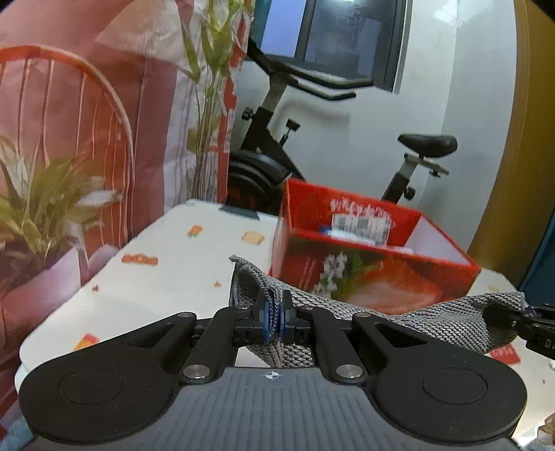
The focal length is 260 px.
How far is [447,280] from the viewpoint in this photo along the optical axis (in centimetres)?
30.4

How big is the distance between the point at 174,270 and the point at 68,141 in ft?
0.813

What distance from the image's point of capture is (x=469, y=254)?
69.6 cm

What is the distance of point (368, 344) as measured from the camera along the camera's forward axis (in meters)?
0.077

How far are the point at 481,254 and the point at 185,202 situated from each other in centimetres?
91.9

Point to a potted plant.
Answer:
(42,208)

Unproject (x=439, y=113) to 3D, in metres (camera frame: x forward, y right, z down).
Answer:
(0.992, 0.833, -0.601)

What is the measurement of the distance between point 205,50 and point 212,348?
0.617 m

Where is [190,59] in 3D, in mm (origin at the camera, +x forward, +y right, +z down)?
(430, -170, -361)

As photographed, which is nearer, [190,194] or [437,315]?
[437,315]

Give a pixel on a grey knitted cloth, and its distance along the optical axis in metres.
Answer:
(434, 321), 0.179 metres

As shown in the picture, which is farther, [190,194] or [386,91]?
[386,91]

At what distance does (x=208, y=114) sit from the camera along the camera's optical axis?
0.601m

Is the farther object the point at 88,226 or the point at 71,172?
the point at 88,226

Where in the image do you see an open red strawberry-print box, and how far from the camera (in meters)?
(364,274), 0.304 meters

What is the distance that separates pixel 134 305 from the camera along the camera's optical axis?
0.972 feet

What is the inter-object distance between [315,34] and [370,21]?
1.083 ft

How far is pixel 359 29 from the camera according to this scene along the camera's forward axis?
100.9cm

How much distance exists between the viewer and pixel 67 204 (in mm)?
249

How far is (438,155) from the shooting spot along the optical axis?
771 mm
